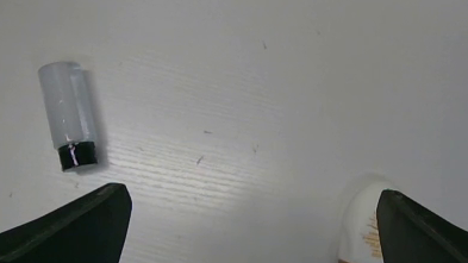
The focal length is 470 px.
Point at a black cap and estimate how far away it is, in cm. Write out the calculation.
Location: (76, 155)
Edge pixels: (59, 159), (94, 151)
Size in pixels = sqrt((94 - 59)^2 + (159 - 151)^2) = 36 px
True size: about 2.8 cm
Distance = focal length * true size / size in pixels = 470 * 2.8 / 36 = 36.6 cm
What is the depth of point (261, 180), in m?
0.418
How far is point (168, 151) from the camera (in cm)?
41.6
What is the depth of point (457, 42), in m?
0.445
